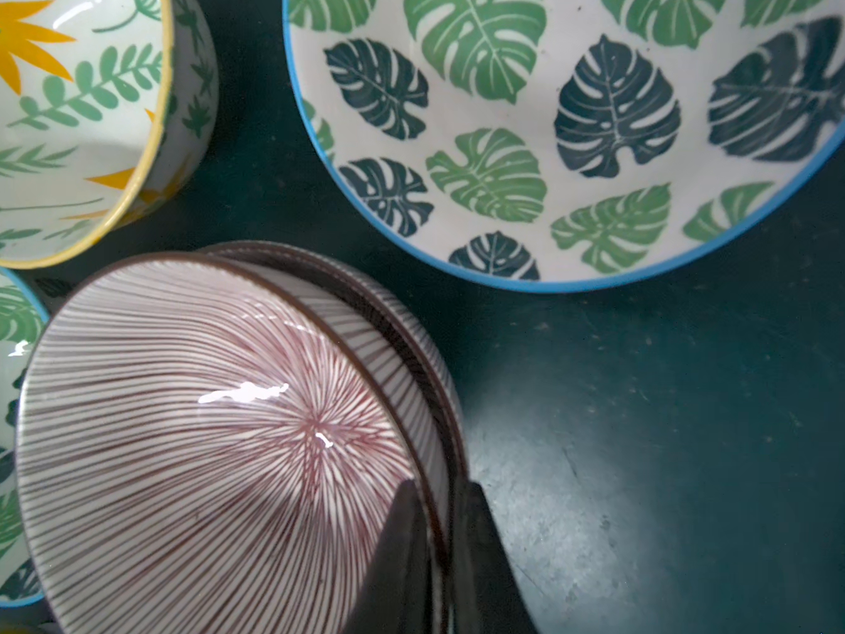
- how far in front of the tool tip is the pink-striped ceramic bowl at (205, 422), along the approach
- Around 3.3cm to go.
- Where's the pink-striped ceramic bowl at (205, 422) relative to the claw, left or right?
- For the pink-striped ceramic bowl at (205, 422), it's left.
